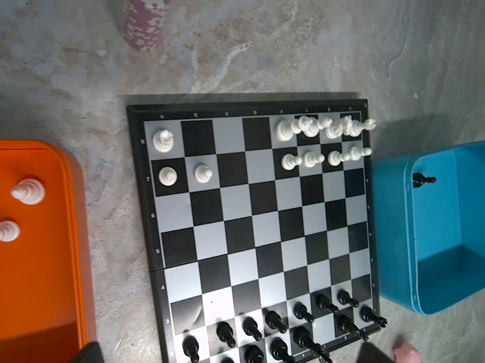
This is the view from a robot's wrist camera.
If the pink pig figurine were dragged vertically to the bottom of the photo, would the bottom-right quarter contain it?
Yes.
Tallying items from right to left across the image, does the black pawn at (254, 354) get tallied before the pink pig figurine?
No.
